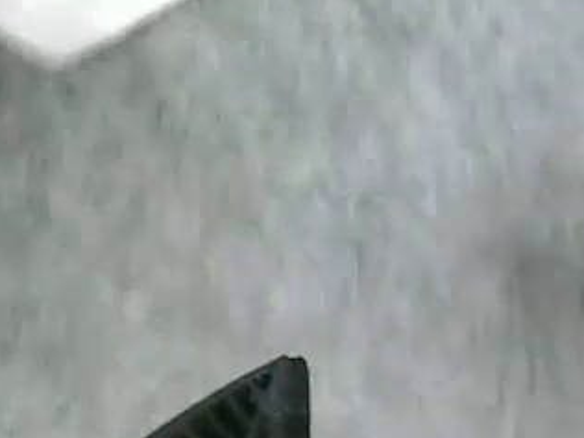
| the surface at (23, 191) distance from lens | 18.9 cm. |
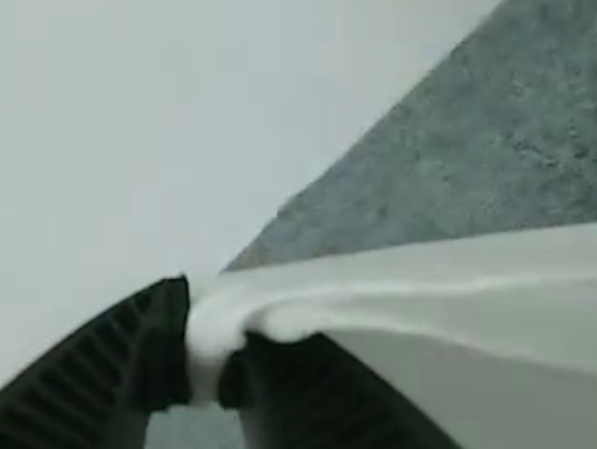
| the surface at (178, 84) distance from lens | 43.2 cm. |
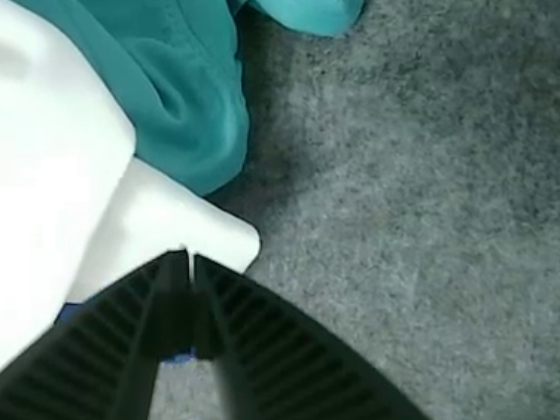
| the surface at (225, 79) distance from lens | 22.0 cm. |
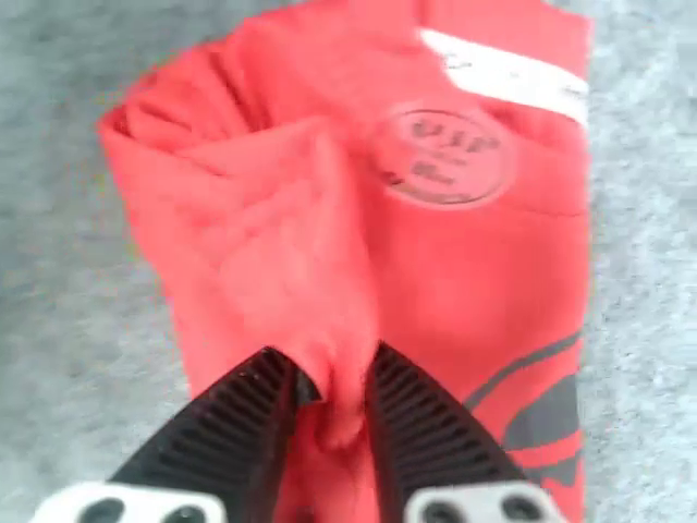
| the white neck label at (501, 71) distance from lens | 13.3 cm. |
